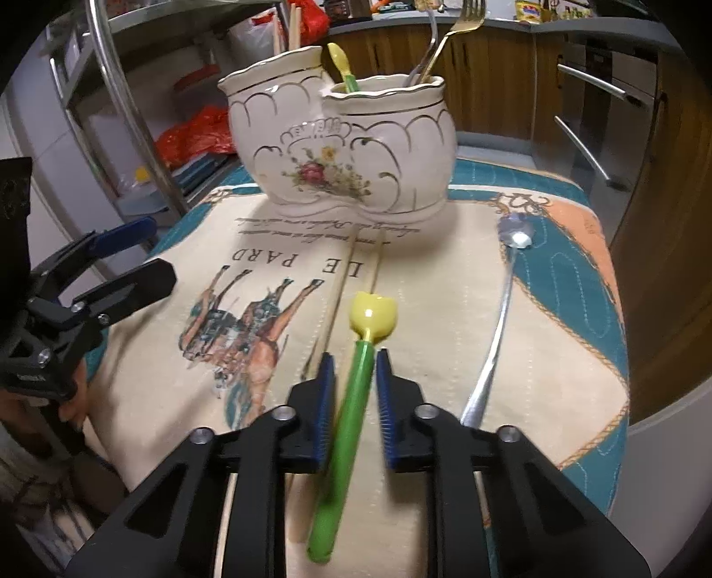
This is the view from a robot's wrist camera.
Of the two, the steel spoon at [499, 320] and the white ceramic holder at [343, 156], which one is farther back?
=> the white ceramic holder
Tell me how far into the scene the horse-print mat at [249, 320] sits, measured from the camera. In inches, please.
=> 6.4 in
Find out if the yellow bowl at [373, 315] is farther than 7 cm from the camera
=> yes
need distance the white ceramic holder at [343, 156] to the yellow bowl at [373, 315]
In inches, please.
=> 3.9 in
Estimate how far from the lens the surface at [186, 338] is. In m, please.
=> 0.162 m
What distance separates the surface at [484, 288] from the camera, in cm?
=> 14.5 cm
